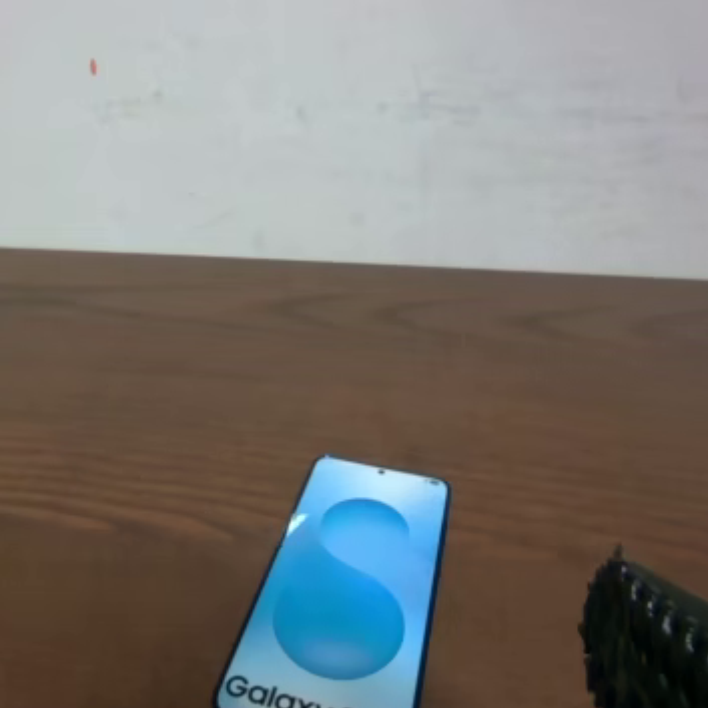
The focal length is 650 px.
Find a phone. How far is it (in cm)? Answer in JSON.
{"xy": [323, 664], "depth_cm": 25.6}
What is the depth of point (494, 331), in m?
0.504
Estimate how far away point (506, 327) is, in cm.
51.1
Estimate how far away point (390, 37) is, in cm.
51.5
